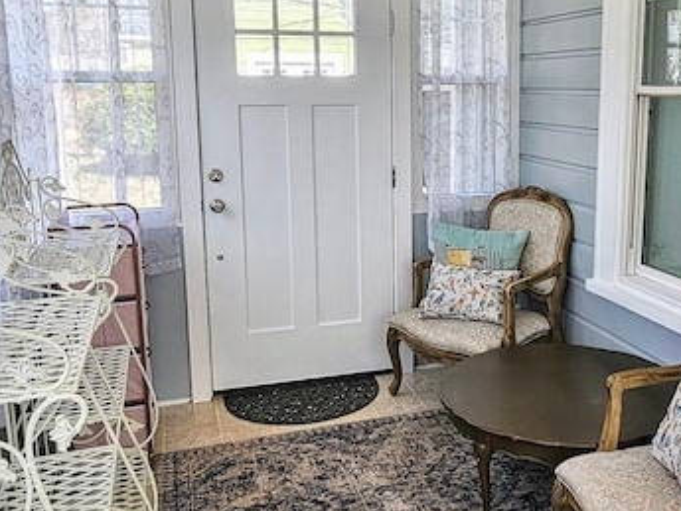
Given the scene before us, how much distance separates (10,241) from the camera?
220 centimetres

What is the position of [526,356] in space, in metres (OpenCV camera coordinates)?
(0.73, 0.40, 2.92)

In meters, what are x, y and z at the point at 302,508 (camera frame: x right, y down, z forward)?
(-0.12, 0.90, 2.81)

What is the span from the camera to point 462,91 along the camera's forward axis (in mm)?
3761

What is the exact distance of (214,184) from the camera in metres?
3.67

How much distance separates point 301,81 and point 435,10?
2.45ft

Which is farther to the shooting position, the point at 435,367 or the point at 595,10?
the point at 435,367

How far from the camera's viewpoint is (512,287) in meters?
3.20

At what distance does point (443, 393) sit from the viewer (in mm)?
2615

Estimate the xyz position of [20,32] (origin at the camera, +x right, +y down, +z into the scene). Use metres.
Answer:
(-1.10, -0.79, 2.82)

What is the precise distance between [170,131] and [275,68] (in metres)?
0.57

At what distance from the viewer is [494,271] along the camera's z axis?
3.50 meters

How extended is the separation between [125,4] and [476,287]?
1.96 metres

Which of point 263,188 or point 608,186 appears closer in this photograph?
point 608,186

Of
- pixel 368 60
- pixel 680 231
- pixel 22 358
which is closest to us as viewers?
pixel 22 358

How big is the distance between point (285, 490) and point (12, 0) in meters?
2.00

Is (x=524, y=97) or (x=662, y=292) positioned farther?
(x=524, y=97)

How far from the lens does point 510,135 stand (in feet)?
12.6

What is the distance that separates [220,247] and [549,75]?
1.78 m

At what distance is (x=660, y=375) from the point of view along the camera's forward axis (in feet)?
7.00

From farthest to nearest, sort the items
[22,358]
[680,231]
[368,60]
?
1. [368,60]
2. [680,231]
3. [22,358]

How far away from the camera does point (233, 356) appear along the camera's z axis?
386 cm

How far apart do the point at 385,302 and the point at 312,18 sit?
147 centimetres
